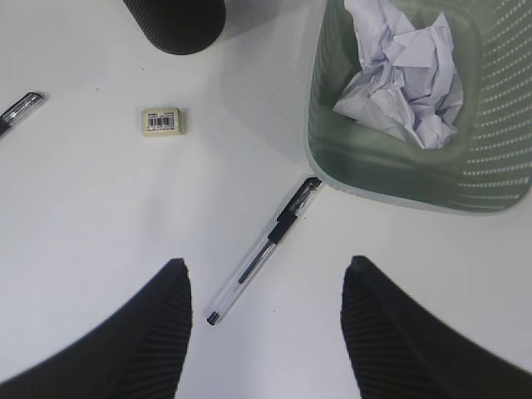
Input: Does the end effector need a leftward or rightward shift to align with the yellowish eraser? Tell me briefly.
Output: Left, as far as I can tell.
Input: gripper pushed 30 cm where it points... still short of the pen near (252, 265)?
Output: No
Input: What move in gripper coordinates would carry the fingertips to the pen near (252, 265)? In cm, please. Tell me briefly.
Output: Go 0.7 cm left, 13.4 cm down and 18.8 cm forward.
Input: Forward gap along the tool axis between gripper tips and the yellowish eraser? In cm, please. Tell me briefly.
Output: Close to 24.9 cm.
